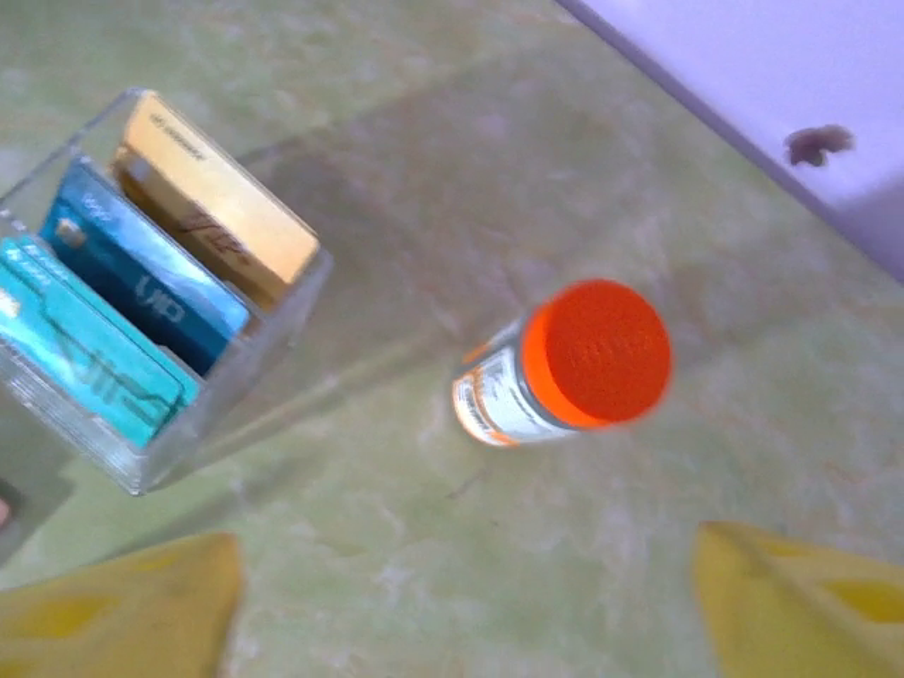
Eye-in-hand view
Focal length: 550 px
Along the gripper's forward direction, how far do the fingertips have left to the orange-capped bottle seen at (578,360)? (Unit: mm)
96

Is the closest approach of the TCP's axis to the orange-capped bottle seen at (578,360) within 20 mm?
no

